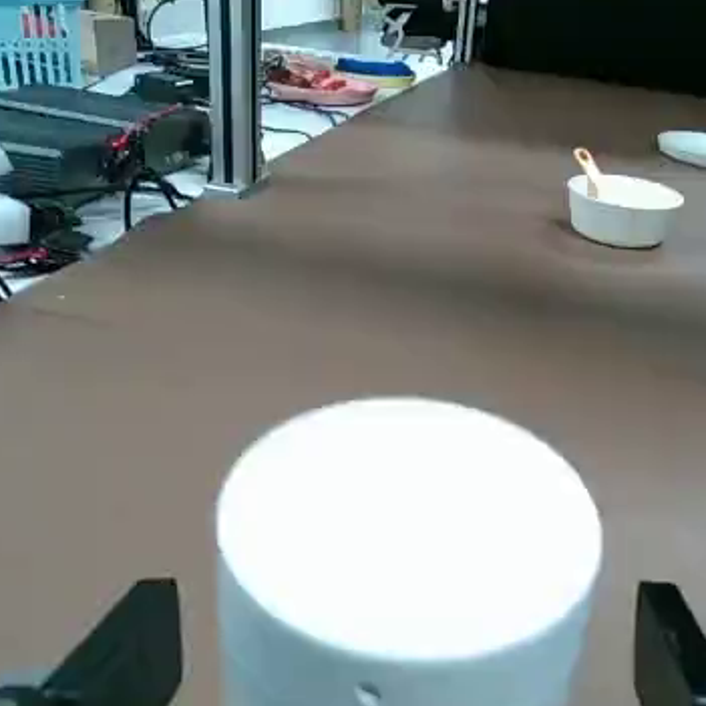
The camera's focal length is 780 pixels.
from the fingertips, is the round white cap at column 399, row 527 under 0.78 inches away
No.
